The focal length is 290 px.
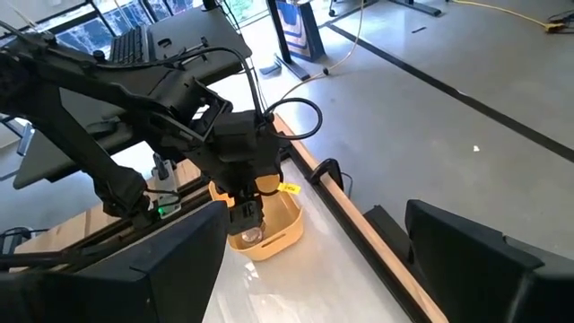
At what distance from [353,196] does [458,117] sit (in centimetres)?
86.1

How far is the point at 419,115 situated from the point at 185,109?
185.6 centimetres

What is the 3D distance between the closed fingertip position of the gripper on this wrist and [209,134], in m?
0.274

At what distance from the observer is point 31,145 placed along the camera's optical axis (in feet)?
3.141

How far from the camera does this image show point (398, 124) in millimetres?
1904

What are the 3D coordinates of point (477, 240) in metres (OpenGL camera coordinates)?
(0.046, -0.019, -0.072)

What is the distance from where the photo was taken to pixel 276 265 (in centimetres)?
54.3

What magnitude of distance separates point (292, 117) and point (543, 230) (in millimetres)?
1595

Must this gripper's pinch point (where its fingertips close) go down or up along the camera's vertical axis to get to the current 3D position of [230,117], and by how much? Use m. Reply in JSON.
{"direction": "up", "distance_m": 0.073}

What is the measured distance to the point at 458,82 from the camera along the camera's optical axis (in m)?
2.016

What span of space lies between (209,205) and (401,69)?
2475 millimetres

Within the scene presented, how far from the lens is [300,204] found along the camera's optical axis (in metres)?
0.620

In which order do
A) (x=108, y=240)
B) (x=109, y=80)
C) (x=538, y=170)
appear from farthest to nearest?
(x=538, y=170)
(x=108, y=240)
(x=109, y=80)

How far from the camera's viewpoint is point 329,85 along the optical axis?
2.383 meters

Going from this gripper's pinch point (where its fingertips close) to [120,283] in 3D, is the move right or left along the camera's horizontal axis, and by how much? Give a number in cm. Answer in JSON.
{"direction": "left", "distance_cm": 4.0}

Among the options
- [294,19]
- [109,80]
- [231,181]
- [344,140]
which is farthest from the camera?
[294,19]

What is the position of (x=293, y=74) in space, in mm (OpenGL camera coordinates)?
(18, 794, -2637)

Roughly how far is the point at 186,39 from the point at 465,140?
156.0 centimetres

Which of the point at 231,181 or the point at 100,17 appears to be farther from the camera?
the point at 100,17

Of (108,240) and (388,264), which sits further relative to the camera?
(108,240)

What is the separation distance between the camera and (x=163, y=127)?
0.339 metres

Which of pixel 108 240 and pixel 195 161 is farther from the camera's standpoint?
pixel 108 240

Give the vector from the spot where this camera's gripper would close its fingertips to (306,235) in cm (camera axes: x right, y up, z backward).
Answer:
(1.8, -12.4, -45.9)

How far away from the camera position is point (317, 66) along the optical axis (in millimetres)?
2612

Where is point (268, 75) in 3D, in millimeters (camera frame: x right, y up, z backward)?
(-215, 805, -2726)

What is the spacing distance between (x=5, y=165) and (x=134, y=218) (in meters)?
3.134

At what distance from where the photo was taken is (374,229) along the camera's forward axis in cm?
55.6
